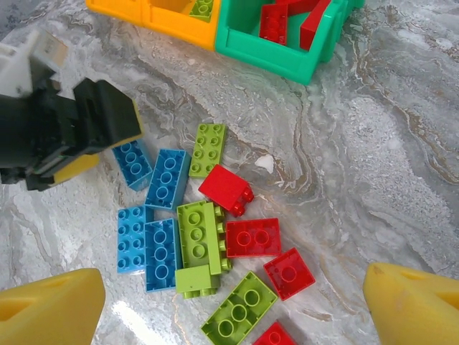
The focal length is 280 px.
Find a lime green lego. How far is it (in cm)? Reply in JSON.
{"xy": [252, 298], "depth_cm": 23.6}
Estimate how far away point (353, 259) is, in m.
0.246
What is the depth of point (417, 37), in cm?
31.3
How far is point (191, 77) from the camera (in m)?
0.361
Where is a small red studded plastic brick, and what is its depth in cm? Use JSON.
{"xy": [289, 273], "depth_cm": 23.4}
